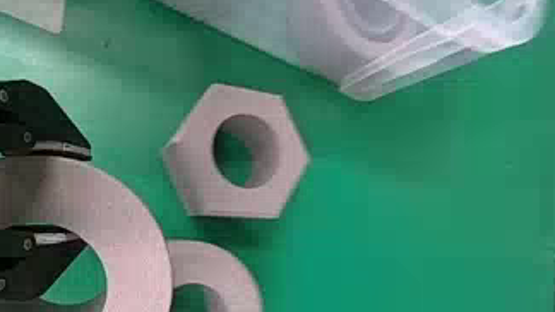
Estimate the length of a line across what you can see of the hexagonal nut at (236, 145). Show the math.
Actual size ≈ 8.6 cm
Opposite edges: (233, 216), (239, 88)
Apparent size = √((239 − 233)² + (216 − 88)²) = 128 px
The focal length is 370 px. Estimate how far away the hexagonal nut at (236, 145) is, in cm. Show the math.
Depth = focal length × actual size ÷ apparent size = 370 × 8.6 ÷ 128 = 24.9 cm
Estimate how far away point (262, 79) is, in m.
0.312
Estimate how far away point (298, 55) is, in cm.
30.5
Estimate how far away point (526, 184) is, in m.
0.427
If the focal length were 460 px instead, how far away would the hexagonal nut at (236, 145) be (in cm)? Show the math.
Depth = focal length × actual size ÷ apparent size = 460 × 8.6 ÷ 128 = 30.9 cm
